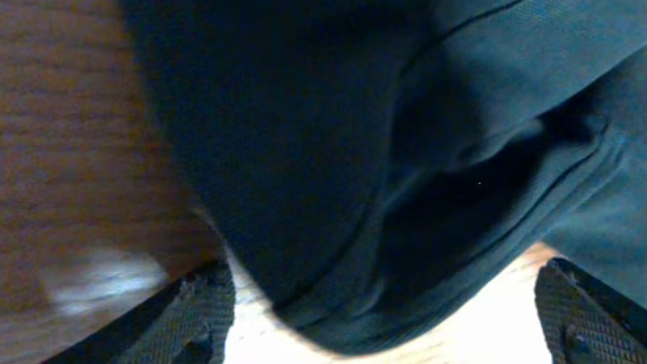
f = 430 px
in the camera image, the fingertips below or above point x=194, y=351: above
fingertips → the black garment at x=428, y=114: 1.7 inches
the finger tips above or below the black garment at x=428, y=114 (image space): below
